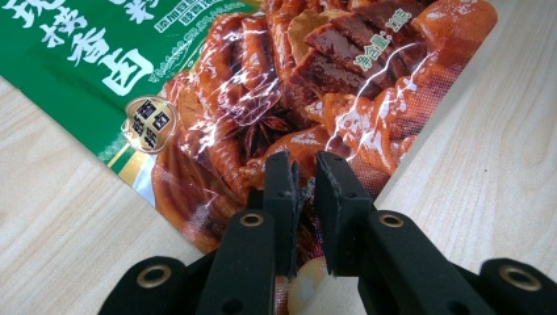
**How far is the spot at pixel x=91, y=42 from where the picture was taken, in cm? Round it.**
14

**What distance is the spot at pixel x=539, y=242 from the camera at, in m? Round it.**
0.11

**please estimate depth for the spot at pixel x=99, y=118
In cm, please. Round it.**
13

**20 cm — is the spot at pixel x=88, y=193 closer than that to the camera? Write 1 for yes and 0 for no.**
1

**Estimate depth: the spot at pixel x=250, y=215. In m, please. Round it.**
0.07

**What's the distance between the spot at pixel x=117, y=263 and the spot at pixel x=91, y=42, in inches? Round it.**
4

